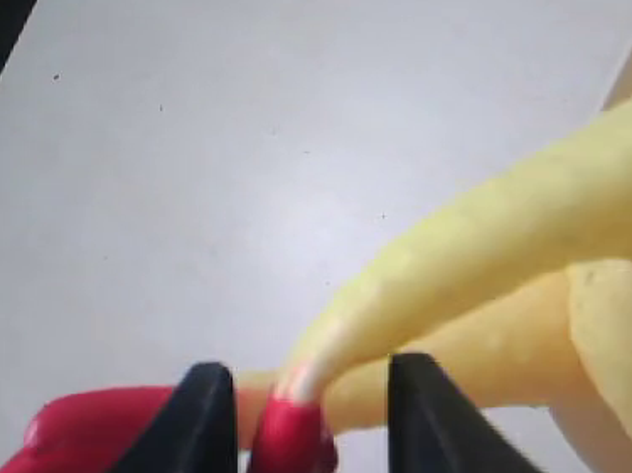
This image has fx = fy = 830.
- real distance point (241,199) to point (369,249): 9 cm
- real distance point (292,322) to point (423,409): 34 cm
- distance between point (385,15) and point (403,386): 37 cm
